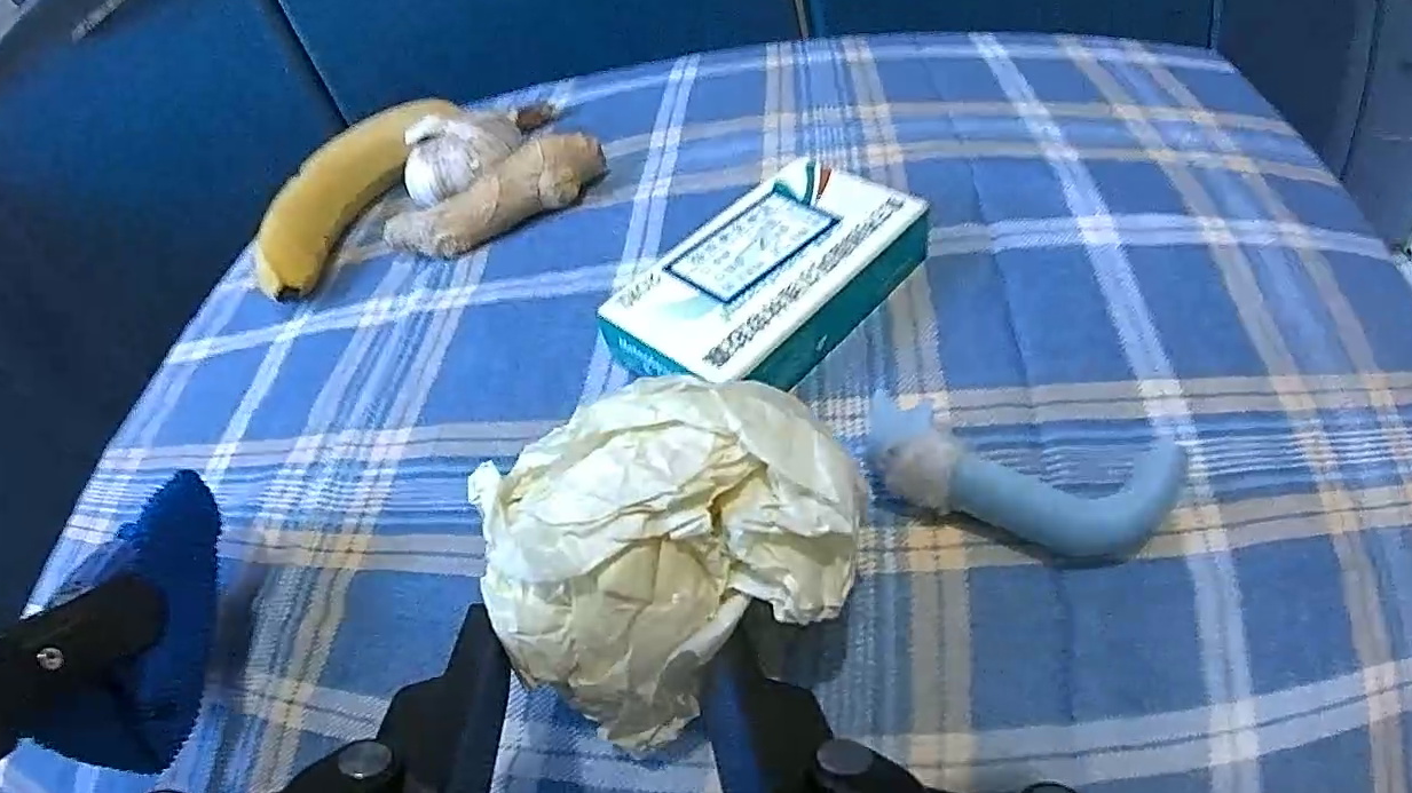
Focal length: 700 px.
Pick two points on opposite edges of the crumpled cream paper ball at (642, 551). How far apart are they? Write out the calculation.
True size ≈ 5.9 cm
Edges: (508, 655), (816, 419)
Size in pixels = sqrt((816 - 508)^2 + (655 - 419)^2) = 388 px
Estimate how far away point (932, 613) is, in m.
0.130
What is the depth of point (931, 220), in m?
0.199
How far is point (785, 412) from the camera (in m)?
0.105
